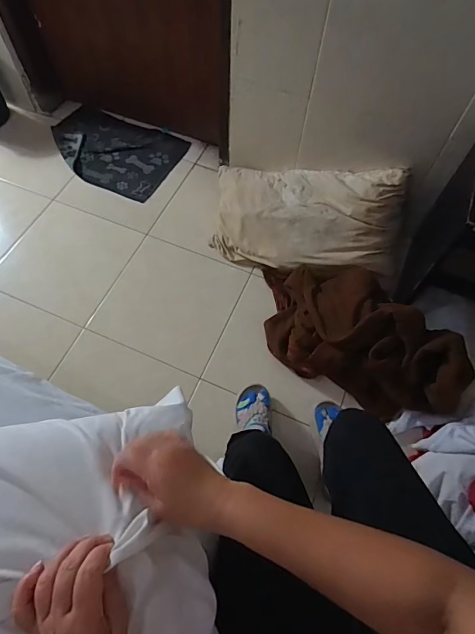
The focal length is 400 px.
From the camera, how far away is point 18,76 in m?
1.479

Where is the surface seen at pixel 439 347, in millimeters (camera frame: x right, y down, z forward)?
(469, 69, 948)

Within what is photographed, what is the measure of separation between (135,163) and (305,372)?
1026 millimetres

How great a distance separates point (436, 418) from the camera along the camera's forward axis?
42.03 inches

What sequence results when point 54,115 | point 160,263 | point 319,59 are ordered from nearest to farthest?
1. point 319,59
2. point 160,263
3. point 54,115

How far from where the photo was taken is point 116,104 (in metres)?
1.587

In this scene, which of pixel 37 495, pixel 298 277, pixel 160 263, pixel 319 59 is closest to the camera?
pixel 37 495

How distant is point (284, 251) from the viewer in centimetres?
128.0

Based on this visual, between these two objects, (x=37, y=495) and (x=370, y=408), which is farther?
(x=370, y=408)

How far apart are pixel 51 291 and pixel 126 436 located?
95.7cm

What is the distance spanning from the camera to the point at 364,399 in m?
1.118

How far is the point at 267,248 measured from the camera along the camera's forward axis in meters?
1.288

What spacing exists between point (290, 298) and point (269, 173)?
442mm

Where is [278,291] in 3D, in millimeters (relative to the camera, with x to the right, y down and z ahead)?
(129, -83, 1261)

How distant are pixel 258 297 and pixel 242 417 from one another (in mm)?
386

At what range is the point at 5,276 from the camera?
1.273 meters

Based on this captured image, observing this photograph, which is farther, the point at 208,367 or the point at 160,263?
the point at 160,263

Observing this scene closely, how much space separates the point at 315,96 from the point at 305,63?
9.0 centimetres

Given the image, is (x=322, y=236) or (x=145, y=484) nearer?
(x=145, y=484)

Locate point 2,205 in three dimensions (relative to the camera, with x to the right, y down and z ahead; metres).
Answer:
(-0.845, -0.402, 1.398)

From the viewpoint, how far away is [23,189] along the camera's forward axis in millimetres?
1405

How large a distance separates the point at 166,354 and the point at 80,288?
0.366 m

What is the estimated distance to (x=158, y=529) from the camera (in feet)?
1.343
